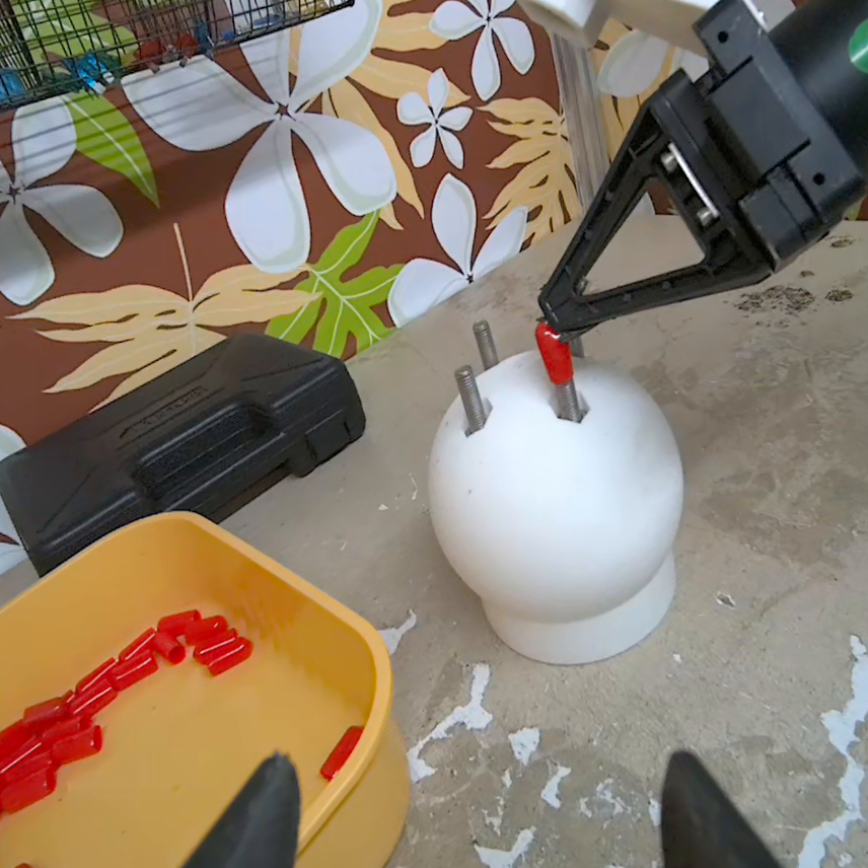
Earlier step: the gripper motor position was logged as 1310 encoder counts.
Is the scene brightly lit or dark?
Brightly lit

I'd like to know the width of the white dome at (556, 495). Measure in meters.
The width of the white dome at (556, 495) is 0.109 m.

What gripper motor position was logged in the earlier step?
1310 encoder counts

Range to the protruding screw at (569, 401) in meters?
Looking through the camera, the protruding screw at (569, 401) is about 0.275 m away.

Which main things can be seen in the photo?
Gripper, white rounded object, threaded rods, red caps, yellow bin, black case, floral backdrop

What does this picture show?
A black robotic gripper holds a red cap on a threaded rod sticking out of a white rounded object, with a yellow bin of red caps and a black case nearby.

